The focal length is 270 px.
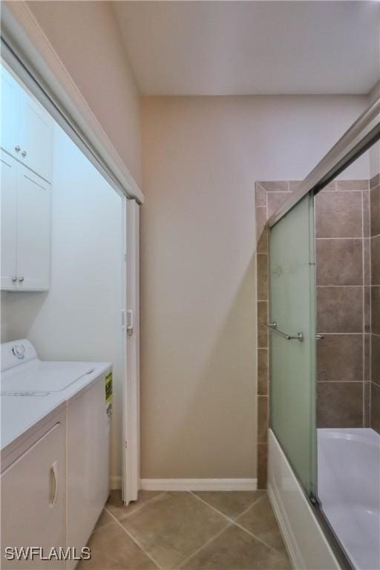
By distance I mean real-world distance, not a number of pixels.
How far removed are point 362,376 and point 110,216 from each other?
6.93 ft

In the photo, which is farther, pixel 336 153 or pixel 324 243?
pixel 324 243

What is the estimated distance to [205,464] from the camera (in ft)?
6.33

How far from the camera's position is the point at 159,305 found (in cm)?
197

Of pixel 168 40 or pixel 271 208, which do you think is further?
pixel 271 208

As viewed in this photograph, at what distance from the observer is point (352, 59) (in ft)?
5.47

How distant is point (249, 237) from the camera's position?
1965 millimetres

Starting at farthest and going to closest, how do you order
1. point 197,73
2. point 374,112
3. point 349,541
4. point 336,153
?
point 197,73 > point 349,541 > point 336,153 > point 374,112

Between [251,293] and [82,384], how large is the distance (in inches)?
48.3

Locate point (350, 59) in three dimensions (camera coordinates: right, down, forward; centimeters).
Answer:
(98, -137, 166)

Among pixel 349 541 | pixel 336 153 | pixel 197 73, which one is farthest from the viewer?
pixel 197 73

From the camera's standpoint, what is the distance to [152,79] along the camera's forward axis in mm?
1824

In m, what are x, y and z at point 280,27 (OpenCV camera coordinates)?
(0.49, -1.38, 1.46)

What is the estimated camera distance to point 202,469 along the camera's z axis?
193 centimetres

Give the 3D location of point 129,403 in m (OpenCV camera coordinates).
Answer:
(-0.40, 0.78, 1.80)

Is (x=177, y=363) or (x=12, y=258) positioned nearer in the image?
(x=12, y=258)

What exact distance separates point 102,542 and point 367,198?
266cm

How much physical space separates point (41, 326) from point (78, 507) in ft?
3.65

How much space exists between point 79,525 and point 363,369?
6.37 feet

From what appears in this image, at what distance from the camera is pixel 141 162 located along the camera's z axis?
77.1 inches

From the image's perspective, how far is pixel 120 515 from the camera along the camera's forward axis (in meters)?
1.67

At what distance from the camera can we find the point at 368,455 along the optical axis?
1.76 metres

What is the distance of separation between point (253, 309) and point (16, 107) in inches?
76.3
